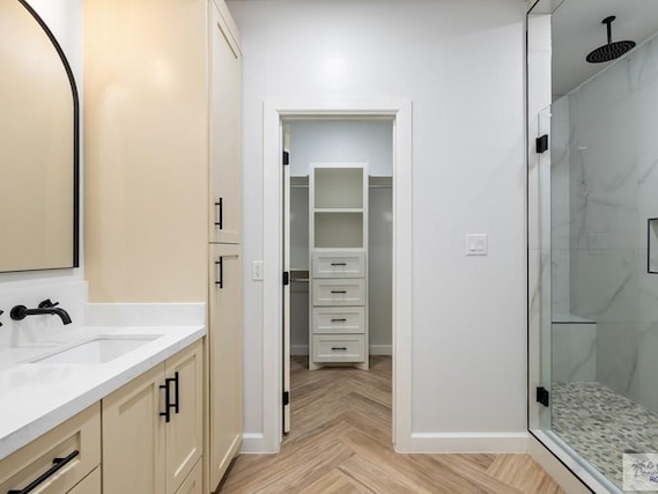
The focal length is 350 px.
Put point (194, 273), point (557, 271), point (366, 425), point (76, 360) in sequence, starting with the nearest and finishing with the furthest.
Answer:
point (76, 360) < point (194, 273) < point (557, 271) < point (366, 425)

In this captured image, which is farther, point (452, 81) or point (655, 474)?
point (452, 81)

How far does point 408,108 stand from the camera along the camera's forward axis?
2038mm

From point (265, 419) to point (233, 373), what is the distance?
15.3 inches

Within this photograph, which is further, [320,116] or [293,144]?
[293,144]

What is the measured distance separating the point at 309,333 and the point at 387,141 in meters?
2.23

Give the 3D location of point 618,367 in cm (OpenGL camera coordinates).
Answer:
(170, -71, -200)

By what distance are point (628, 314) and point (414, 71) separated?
1.85 m

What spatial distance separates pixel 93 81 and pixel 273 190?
0.96 metres

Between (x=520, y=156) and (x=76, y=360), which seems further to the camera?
(x=520, y=156)

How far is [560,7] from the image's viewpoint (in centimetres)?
203

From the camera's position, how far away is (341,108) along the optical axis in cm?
204

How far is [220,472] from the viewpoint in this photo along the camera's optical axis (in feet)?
5.55

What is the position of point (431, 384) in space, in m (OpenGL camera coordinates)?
(0.61, -0.81, -2.05)

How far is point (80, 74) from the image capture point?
1598 mm

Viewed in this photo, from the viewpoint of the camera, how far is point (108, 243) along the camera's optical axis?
1.61m

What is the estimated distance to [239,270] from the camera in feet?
6.65

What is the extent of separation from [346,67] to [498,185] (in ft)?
3.75

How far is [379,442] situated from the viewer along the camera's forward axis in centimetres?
216

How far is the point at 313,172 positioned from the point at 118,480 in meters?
2.90

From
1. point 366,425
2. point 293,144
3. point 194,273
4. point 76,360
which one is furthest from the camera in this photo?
point 293,144

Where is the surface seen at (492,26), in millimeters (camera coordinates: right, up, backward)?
(970, 1311, -2040)

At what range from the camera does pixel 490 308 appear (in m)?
2.04
